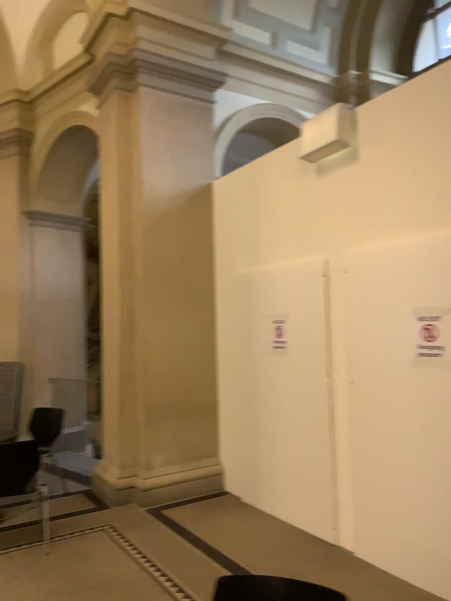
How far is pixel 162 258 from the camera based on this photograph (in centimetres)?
487

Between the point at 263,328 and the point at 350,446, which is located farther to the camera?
the point at 263,328

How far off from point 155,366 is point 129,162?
202cm

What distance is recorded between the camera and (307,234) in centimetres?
396

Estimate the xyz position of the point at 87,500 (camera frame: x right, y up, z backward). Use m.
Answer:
(-1.24, -1.79, -4.45)

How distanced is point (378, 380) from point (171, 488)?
2.38 meters

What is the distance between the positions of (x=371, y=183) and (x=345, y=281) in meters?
0.70

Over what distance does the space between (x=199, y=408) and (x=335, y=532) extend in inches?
71.6

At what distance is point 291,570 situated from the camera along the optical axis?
10.6ft

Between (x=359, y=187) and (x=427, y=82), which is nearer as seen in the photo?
(x=427, y=82)

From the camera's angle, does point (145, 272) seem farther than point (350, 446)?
Yes

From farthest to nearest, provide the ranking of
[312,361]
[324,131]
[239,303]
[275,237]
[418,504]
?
[239,303]
[275,237]
[312,361]
[324,131]
[418,504]

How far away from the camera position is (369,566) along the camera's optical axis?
10.7 feet

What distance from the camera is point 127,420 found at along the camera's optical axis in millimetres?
4746

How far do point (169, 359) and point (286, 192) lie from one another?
1933 mm

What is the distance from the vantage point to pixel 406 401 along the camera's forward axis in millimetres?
3104

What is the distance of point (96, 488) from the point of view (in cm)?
451

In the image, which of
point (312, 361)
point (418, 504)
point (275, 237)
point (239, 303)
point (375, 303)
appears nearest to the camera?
point (418, 504)

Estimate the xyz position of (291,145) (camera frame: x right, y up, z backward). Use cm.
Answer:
(53, 125, -406)

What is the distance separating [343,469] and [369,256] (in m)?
1.52

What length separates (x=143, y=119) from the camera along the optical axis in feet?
16.2

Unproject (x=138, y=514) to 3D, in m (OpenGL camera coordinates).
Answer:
(-0.74, -1.82, -4.23)

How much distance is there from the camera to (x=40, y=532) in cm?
381
